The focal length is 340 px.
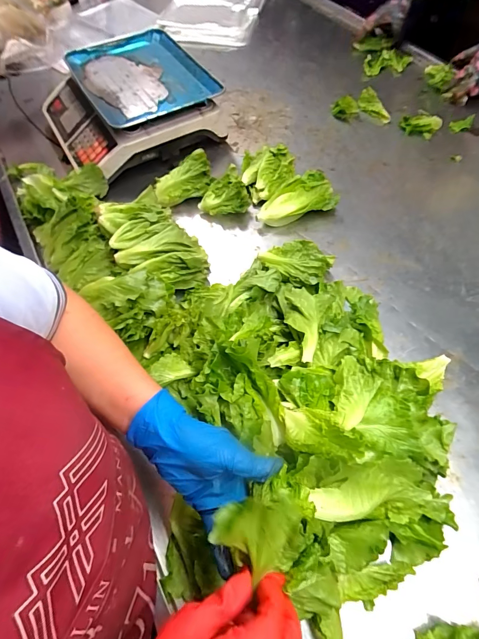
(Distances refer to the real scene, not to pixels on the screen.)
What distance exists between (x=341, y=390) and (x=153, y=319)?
0.267 metres

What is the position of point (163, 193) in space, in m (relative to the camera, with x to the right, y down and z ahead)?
(-0.145, -0.239, 0.651)

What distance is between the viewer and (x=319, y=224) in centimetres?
64.8

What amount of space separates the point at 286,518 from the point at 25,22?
110.5cm

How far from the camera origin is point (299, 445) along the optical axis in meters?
0.333

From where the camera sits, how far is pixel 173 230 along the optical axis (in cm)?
55.3

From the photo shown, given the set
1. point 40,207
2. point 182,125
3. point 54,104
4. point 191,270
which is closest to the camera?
point 191,270

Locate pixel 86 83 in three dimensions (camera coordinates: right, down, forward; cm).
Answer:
(-32.3, -49.6, 72.1)

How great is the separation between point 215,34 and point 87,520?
4.330 ft

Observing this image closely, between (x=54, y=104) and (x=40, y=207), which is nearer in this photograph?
(x=40, y=207)

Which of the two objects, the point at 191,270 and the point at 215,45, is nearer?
the point at 191,270

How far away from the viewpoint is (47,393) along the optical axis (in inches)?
9.40

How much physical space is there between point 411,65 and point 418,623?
1.138 m

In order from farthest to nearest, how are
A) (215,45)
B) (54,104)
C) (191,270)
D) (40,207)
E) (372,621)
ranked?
(215,45) > (54,104) > (40,207) > (191,270) > (372,621)

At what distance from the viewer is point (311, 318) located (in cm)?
44.6

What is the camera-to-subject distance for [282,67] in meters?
0.934

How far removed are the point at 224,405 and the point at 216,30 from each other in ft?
3.928

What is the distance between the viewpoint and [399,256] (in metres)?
0.602

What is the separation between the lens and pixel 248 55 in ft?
3.246

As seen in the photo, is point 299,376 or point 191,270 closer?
point 299,376

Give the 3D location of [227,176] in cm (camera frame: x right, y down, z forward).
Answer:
(-2.3, -27.0, 64.8)

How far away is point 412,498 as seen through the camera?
0.367 metres

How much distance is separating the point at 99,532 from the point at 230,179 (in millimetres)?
581
